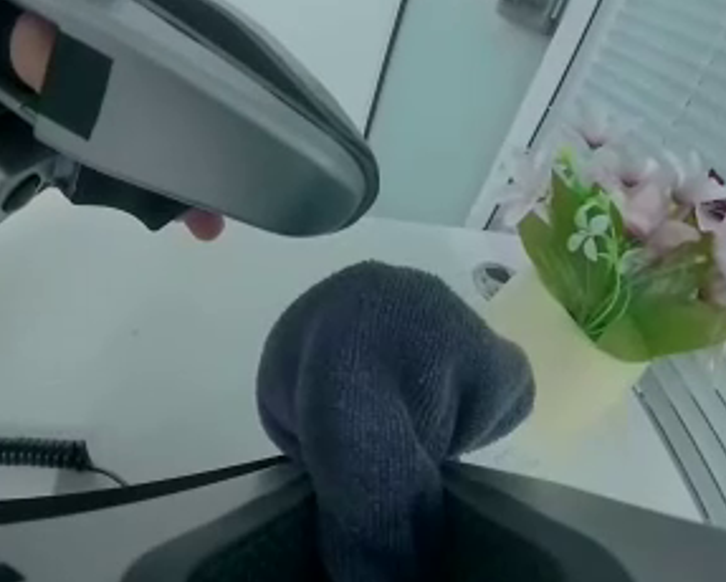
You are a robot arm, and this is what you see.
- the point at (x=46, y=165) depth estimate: 106 millimeters
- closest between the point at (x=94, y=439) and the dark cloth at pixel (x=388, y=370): the dark cloth at pixel (x=388, y=370)
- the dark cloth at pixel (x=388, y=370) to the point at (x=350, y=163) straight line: 50 millimeters
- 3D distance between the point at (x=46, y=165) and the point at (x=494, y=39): 706 millimeters
